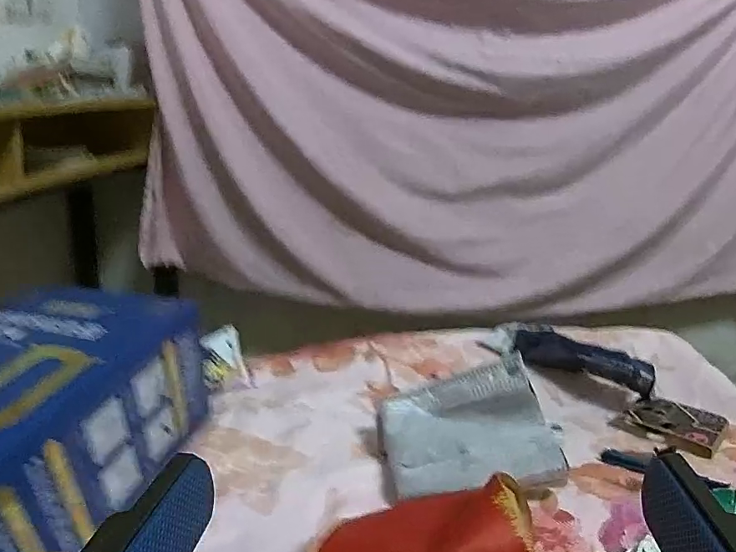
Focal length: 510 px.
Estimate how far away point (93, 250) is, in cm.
124.2
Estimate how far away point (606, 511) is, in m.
0.227
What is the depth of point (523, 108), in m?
1.051
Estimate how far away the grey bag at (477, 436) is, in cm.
24.9
